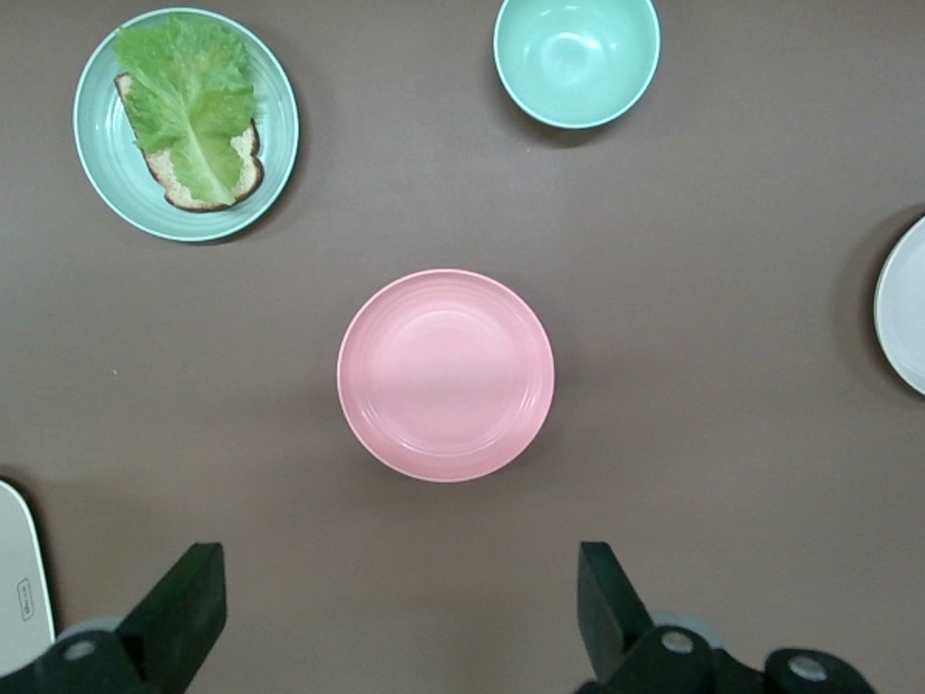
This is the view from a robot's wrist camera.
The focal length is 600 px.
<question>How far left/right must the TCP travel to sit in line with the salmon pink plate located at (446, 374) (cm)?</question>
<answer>right by 1.4</answer>
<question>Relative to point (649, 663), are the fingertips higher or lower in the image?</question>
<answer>higher</answer>
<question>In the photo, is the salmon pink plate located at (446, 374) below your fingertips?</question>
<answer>no</answer>
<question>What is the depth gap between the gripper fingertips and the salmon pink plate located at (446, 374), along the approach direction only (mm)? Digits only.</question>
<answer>407</answer>
